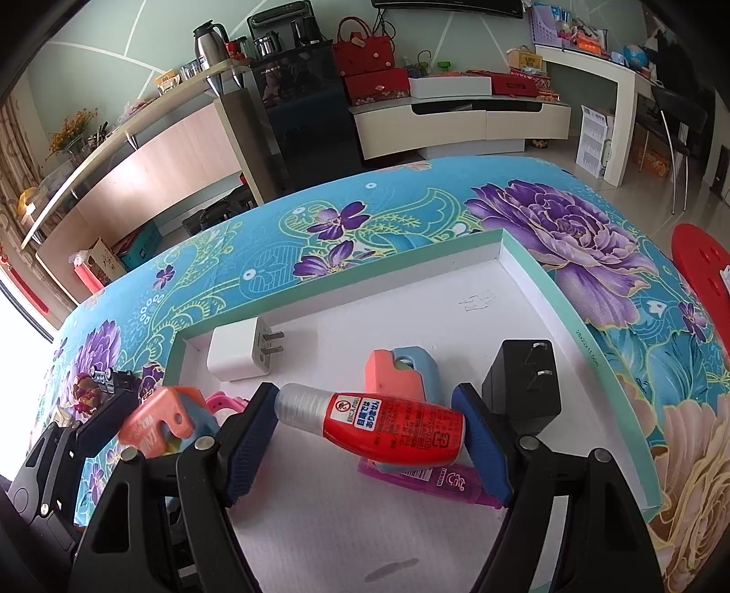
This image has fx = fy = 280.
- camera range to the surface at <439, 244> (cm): 20
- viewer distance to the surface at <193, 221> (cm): 109
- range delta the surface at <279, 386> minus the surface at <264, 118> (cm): -88
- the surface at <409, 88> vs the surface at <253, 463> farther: surface at <409, 88>
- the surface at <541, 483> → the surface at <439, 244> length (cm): 18
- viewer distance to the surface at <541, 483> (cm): 5
